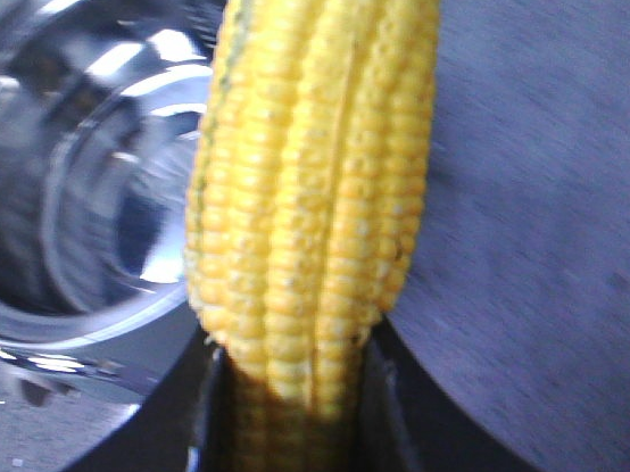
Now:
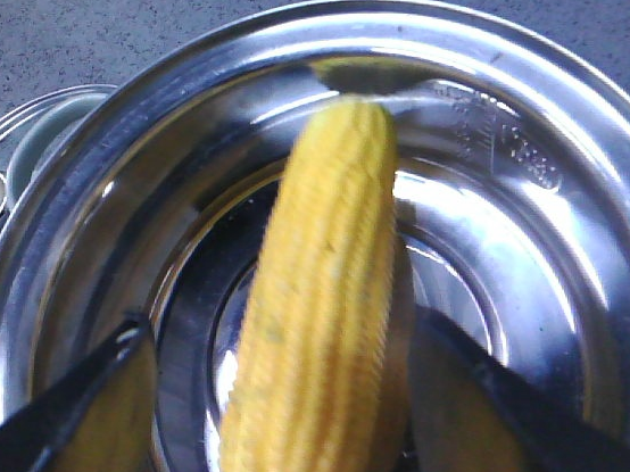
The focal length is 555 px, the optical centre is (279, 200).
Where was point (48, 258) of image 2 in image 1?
out of view
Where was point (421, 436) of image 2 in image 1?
on the gripper
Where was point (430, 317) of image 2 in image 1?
on the gripper
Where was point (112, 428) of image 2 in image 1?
on the gripper
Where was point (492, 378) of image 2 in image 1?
on the gripper
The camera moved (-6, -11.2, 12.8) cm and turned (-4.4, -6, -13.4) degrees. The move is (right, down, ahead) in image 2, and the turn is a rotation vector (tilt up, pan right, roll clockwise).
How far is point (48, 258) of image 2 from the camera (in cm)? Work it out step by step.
Match in image 1: out of view, so can't triangulate
Depth by eye ≈ 21.7 cm
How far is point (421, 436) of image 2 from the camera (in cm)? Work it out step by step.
Match in image 1: it moves with the camera, so can't triangulate
Depth by eye ≈ 10.2 cm
